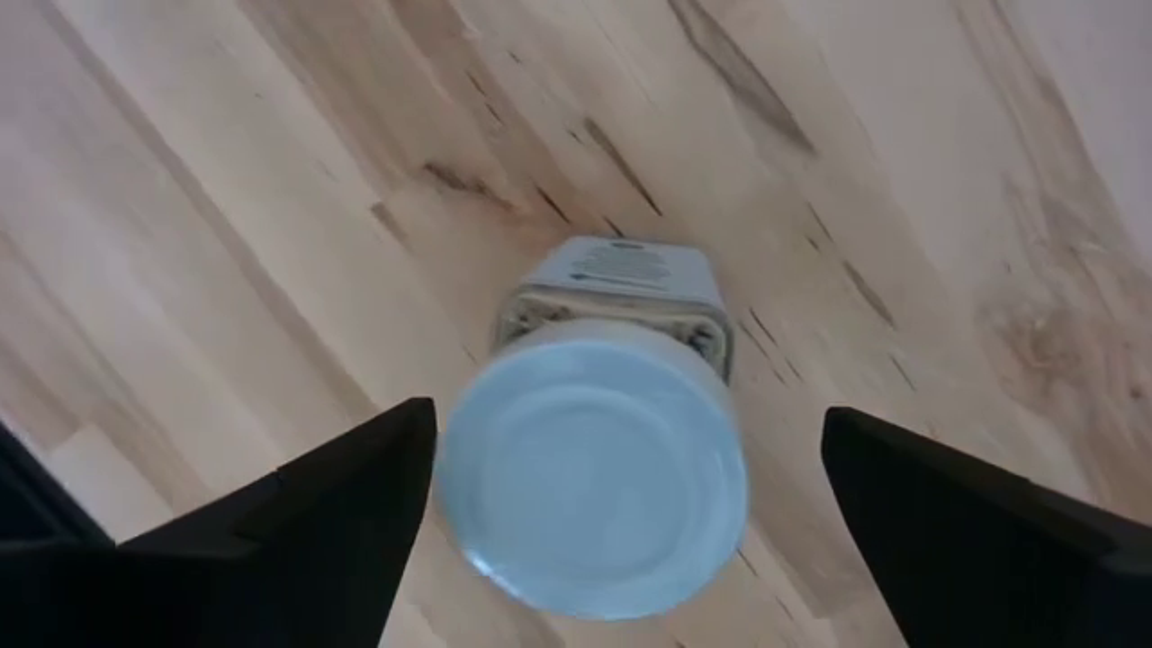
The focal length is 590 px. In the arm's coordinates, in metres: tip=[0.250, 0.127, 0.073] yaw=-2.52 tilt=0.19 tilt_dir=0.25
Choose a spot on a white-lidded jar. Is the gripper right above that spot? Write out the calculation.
White-lidded jar: at (594, 463)
Going straight down, the gripper lands at: (635, 427)
Error right in the image ≈ -0.004 m
Error up in the image ≈ 0.009 m, ignoring height (the point only appears below the landing spot because of the viewpoint)
Image right, in the arm's axes = (cos(yaw), sin(yaw)) = (cos(-2.52), sin(-2.52)) = (-0.813, -0.582)
Image up, in the arm's axes = (-sin(yaw), cos(yaw)) = (0.582, -0.813)
Move = error right · image right + error up · image up = -0.004 · (-0.813, -0.582) + 0.009 · (0.582, -0.813) = (0.008, -0.005) m
Target = tip + move = (0.250, 0.127) + (0.008, -0.005) = (0.258, 0.122) m
Length of the move = √(0.008² + (-0.005)²) = 0.009 m
Lined up (within 0.02 m)? 0.009 < 0.02, so yes
